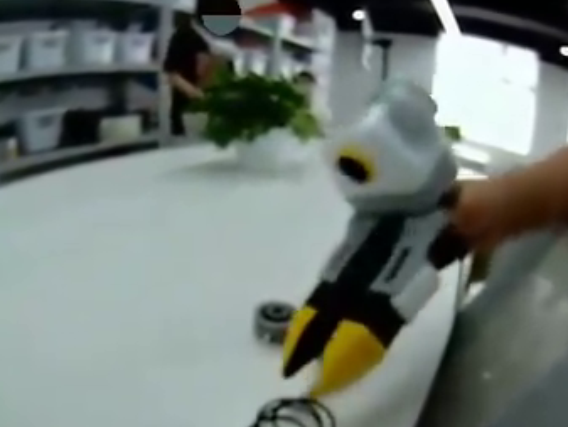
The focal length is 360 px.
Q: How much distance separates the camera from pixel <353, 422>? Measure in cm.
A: 21.1 cm
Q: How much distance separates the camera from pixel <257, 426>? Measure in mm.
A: 200 mm
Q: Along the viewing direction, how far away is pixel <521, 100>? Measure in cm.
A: 404.3 cm
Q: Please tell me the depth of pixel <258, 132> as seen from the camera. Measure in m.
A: 0.934 m
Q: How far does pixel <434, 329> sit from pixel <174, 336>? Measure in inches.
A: 10.0 in
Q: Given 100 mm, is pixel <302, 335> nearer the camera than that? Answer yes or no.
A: no
